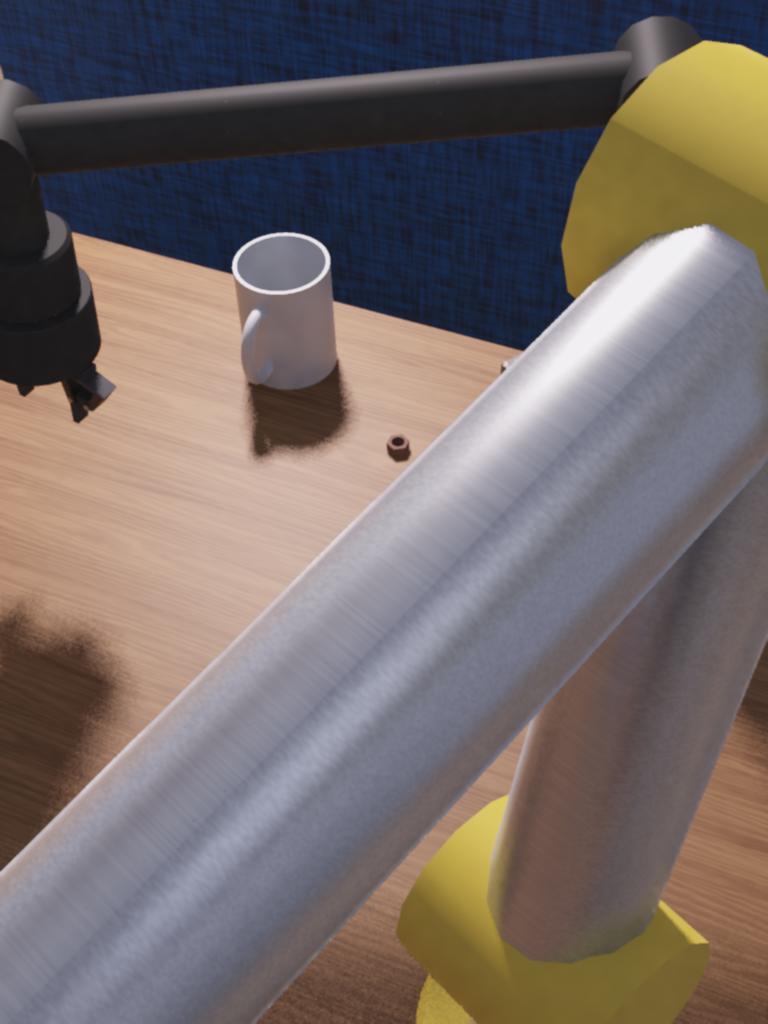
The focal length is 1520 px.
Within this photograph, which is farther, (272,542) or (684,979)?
(272,542)

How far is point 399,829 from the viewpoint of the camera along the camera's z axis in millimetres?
443

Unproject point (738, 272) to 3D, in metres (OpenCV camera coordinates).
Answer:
(0.113, -0.076, 0.485)

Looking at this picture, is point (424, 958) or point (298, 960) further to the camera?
point (424, 958)

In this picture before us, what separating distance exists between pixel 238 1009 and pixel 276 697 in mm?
87

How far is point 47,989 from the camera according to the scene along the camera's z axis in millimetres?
403

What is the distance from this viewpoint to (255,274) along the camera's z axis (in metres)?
1.263

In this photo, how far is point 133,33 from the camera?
166.4 cm

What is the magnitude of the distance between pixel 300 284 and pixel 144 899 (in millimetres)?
919

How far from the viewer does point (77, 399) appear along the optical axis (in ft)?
3.487

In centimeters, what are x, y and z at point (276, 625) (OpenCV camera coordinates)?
(-3.2, 3.4, 45.4)

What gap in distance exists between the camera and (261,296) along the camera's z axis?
3.940 feet

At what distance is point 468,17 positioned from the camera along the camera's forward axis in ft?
4.835

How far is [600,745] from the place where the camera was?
641mm

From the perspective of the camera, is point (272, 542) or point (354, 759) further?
point (272, 542)

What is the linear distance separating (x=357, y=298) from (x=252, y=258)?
0.561 m

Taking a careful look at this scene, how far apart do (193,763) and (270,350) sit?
838 millimetres

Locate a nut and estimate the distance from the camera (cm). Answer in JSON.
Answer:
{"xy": [398, 441], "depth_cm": 122.0}
